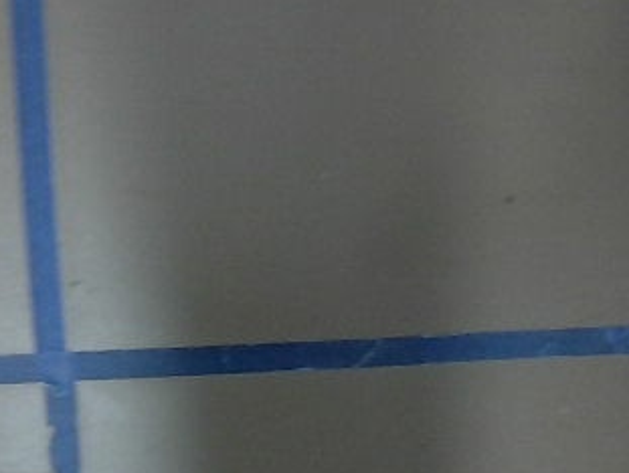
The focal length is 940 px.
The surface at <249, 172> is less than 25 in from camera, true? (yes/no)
Yes
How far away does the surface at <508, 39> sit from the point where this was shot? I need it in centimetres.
Estimated at 30 cm.
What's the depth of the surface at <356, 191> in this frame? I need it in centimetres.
I'd estimate 31 cm.
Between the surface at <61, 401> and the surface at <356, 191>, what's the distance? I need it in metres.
My estimate is 0.12 m.
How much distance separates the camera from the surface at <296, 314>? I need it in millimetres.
314 mm, roughly.
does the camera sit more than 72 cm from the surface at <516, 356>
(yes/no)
No
